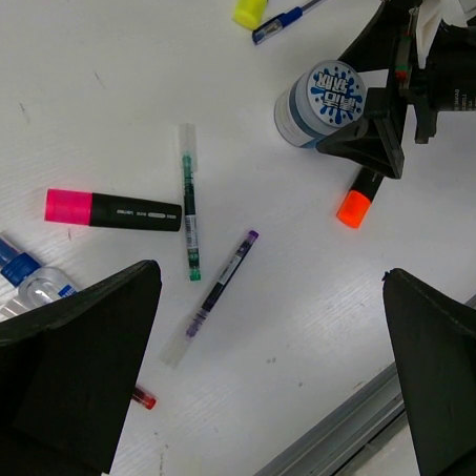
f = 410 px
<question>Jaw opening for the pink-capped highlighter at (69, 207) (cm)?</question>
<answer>2.5 centimetres</answer>
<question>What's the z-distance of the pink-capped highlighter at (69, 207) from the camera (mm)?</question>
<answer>319 millimetres</answer>
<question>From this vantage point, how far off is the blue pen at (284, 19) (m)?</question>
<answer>0.414 metres</answer>
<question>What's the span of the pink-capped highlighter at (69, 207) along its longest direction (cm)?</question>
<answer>10.3 centimetres</answer>
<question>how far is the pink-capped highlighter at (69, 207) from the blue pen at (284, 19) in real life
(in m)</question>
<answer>0.273 metres</answer>
